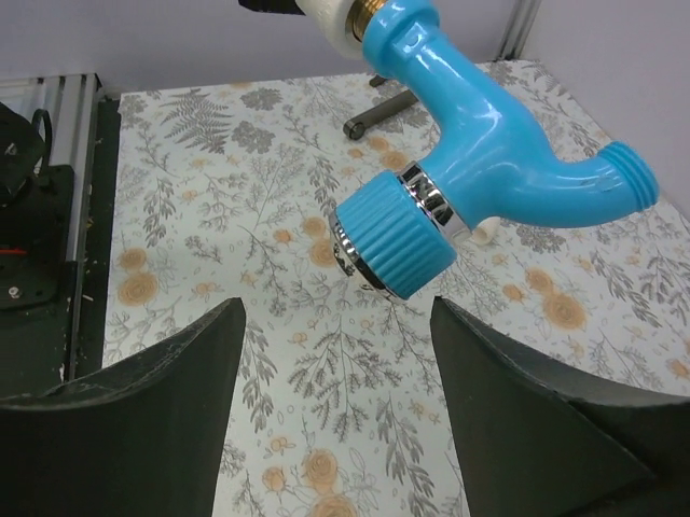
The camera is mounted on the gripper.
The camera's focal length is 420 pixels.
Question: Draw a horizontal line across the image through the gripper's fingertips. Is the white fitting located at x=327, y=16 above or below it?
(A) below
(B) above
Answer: (B)

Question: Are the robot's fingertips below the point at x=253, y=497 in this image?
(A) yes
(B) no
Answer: (B)

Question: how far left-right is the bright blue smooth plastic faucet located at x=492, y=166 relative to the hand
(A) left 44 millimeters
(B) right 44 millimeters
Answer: (B)

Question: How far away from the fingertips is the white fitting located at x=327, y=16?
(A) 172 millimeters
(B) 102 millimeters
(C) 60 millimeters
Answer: (B)

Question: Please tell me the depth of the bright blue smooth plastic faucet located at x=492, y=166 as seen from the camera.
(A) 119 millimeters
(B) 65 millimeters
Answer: (A)

